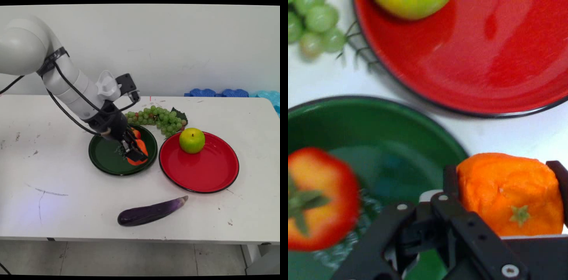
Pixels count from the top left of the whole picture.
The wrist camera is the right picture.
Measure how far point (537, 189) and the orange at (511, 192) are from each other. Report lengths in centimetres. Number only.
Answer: 1.2
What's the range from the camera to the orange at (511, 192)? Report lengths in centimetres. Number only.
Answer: 15.8
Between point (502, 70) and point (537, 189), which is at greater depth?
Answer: point (502, 70)
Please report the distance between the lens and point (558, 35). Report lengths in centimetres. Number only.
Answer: 31.9
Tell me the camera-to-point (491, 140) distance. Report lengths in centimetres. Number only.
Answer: 30.6
